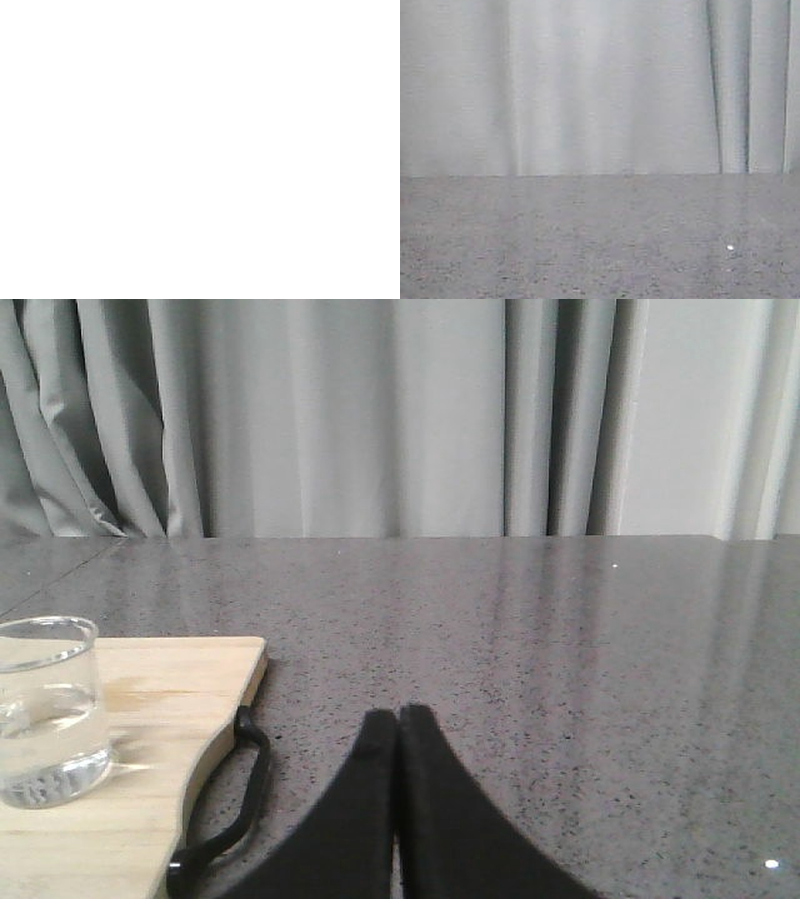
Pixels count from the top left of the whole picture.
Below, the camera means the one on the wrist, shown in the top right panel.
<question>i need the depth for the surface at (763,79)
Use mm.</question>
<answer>697 mm from the camera.</answer>
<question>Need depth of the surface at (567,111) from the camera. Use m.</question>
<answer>0.721 m or so.</answer>
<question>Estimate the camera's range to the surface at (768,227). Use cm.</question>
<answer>The surface at (768,227) sits about 56.6 cm away.</answer>
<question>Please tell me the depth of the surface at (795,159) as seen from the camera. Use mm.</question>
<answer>The depth is 714 mm.</answer>
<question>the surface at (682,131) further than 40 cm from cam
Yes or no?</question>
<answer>yes</answer>
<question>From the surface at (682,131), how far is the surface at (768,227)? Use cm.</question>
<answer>They're about 17.3 cm apart.</answer>
